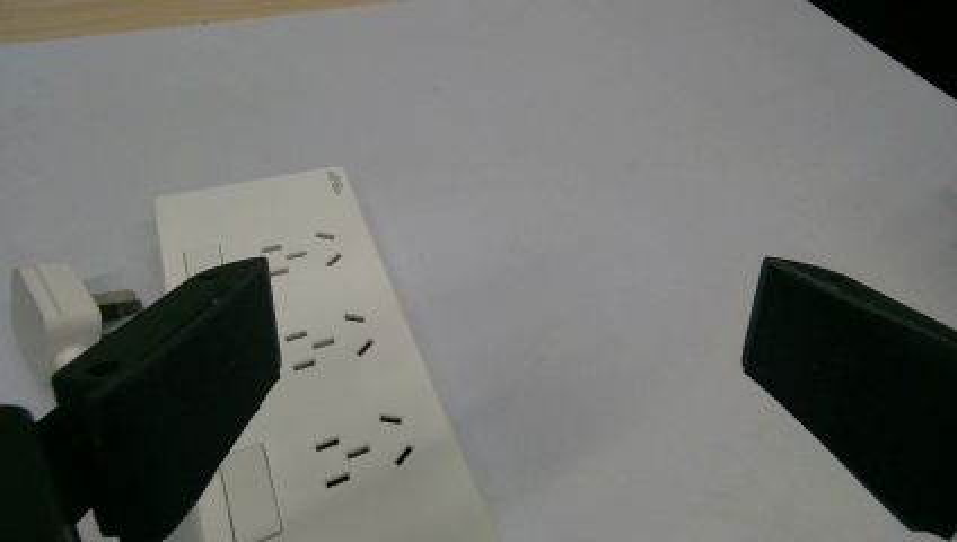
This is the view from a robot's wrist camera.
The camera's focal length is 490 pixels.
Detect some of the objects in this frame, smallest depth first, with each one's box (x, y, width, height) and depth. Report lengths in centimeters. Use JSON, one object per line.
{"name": "white power plug", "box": [11, 264, 131, 118], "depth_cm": 16.6}
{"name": "white power strip", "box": [156, 169, 341, 373], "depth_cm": 17.0}

